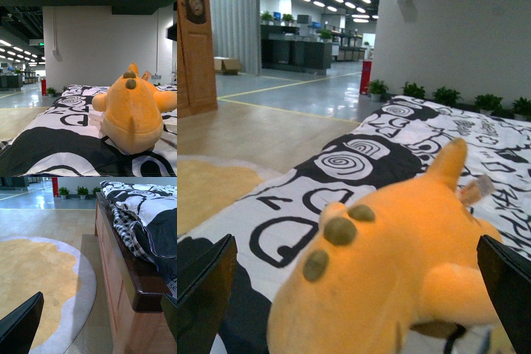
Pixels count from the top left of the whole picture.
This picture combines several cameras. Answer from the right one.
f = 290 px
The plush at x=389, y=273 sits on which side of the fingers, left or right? right
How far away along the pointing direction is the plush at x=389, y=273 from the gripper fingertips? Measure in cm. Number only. 6.6
